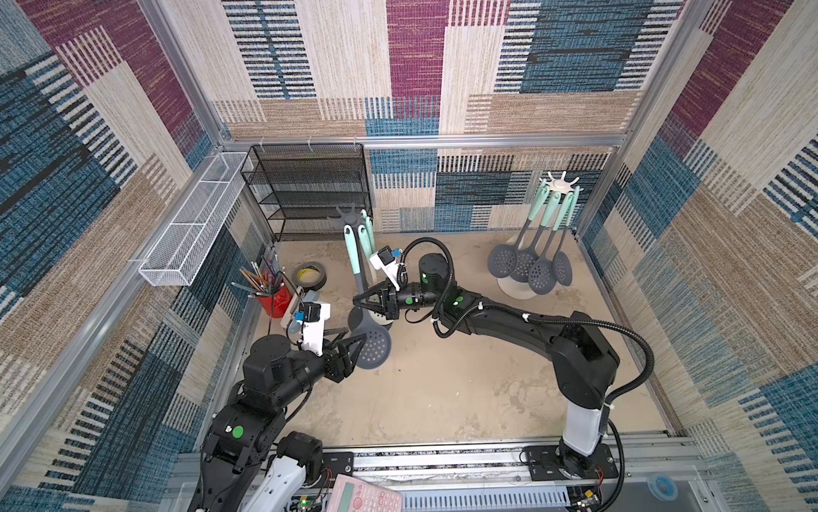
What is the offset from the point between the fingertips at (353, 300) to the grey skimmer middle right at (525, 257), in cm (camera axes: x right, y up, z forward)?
46.5, 10.2, 23.6
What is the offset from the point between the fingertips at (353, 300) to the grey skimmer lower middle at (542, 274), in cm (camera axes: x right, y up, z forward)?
50.8, 5.1, 21.4
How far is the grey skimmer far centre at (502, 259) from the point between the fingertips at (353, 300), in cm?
48.4
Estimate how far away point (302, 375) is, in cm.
54.2
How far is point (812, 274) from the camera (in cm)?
53.2
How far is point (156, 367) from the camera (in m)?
0.715
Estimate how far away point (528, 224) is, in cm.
84.2
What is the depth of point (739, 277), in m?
0.652
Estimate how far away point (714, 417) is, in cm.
72.1
